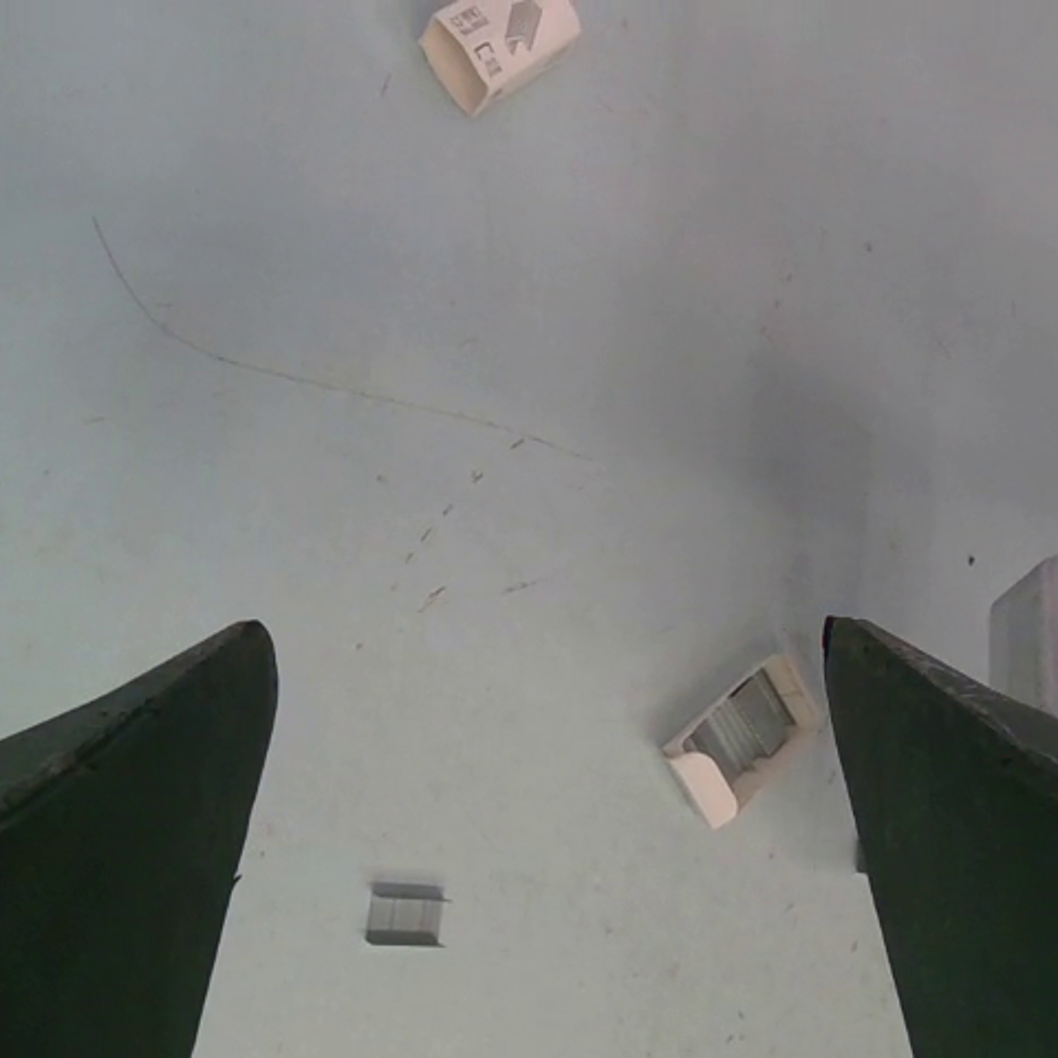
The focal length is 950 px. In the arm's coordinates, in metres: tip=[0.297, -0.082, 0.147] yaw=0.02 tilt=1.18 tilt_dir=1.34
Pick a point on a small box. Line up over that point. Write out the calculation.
Small box: pixel (486, 60)
Going straight down, the gripper lands at: (302, 696)
Gap right in the image ≈ 0.043 m
Gap up in the image ≈ 0.209 m
Image right, in the arm's axes = (cos(yaw), sin(yaw)) = (cos(0.02), sin(0.02)) = (1.000, 0.020)
Image up, in the arm's axes = (-sin(yaw), cos(yaw)) = (-0.020, 1.000)
Move = gap right × image right + gap up × image up = 0.043 × (1.000, 0.020) + 0.209 × (-0.020, 1.000) = (0.039, 0.210) m
New position = tip + move = (0.297, -0.082) + (0.039, 0.210) = (0.336, 0.128) m
Distance to move = √(0.039² + 0.210²) = 0.214 m
Already lined up (within 0.02 m)? 0.214 ≥ 0.02, so no
